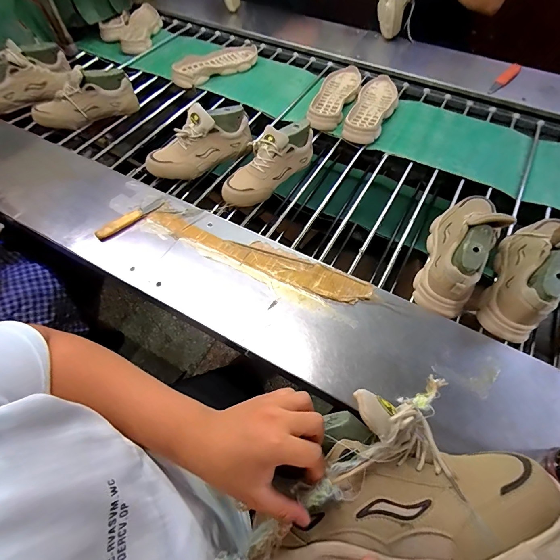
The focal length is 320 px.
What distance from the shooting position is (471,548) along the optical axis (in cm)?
26.9

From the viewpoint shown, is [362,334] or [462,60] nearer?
[362,334]

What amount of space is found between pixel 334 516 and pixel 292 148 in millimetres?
725

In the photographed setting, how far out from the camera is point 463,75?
128.7cm

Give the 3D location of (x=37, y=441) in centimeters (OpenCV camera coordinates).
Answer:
(-17.6, 11.8, 23.5)

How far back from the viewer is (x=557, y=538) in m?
0.268

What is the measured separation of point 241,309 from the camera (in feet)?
2.044

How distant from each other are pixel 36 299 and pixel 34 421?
72.3 cm

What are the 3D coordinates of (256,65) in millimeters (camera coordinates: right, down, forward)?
(-81, -746, 1125)

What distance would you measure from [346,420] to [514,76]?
1.285 metres

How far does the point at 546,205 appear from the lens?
81.8cm

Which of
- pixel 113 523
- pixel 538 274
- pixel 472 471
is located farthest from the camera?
pixel 538 274

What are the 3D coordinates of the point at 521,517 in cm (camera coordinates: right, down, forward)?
(20.7, 20.4, 27.7)

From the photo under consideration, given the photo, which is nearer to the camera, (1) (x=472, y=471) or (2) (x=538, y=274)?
(1) (x=472, y=471)

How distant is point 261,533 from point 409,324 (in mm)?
441

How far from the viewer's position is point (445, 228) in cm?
70.6

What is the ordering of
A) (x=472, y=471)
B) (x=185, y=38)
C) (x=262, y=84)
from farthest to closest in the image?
(x=185, y=38)
(x=262, y=84)
(x=472, y=471)

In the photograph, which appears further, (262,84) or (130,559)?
(262,84)

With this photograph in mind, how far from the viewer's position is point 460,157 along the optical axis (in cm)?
91.2

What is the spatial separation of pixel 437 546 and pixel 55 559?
0.944ft

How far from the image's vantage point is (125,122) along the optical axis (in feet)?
3.235

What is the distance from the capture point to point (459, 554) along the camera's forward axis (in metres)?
0.269

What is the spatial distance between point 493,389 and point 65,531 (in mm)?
600
